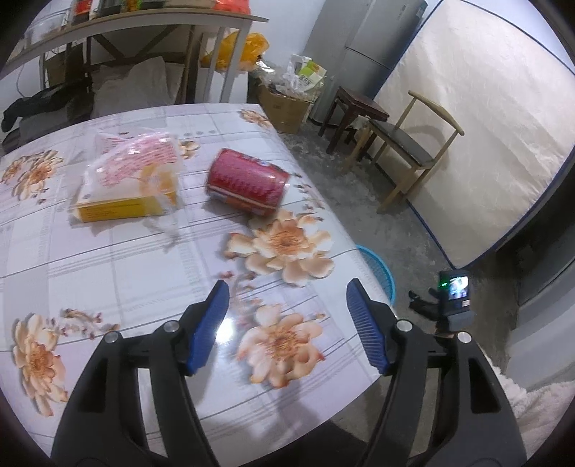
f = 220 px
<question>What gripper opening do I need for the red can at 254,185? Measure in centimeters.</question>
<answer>6.1 cm</answer>
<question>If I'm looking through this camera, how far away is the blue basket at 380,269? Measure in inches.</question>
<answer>27.3 in</answer>
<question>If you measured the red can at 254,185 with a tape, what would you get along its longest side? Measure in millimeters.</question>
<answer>87 mm</answer>
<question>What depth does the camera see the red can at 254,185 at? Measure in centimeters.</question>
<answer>23.2 cm</answer>
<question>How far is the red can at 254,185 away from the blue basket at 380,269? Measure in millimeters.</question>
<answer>605 mm</answer>
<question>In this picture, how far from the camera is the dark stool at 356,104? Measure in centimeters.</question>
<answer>117.2 cm</answer>
